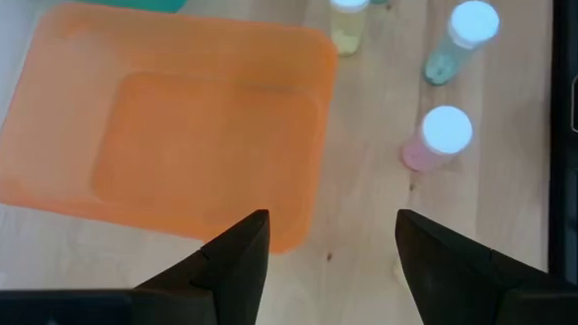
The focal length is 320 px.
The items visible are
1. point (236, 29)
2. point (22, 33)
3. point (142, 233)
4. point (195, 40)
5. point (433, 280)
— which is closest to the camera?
point (433, 280)

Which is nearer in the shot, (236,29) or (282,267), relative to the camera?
(236,29)

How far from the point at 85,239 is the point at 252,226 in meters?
0.212

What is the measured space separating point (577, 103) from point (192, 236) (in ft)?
0.917

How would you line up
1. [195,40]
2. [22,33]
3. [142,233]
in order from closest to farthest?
[195,40]
[142,233]
[22,33]

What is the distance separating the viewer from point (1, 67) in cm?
28.3

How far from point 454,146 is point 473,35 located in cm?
6.7

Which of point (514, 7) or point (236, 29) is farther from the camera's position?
point (514, 7)

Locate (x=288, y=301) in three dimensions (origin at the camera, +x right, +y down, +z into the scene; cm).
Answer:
(-0.1, 9.6, 21.9)

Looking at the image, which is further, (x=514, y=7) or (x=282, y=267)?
(x=514, y=7)

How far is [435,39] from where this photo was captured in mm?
250

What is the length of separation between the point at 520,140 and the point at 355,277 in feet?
0.511

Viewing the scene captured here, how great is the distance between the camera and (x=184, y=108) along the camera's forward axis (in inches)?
10.16

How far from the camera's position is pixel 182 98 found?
10.24 inches

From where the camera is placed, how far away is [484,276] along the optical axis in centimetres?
6.0

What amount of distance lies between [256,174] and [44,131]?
0.478ft

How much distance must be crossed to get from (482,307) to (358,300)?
169mm

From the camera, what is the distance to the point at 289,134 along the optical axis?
245 mm

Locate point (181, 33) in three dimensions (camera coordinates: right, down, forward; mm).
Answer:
(-70, -84, 214)

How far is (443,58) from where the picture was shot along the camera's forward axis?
213 millimetres

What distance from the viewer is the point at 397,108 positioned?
0.241 meters

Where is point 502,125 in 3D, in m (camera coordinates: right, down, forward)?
(0.157, -0.028, 0.231)

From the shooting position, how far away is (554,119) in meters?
0.228
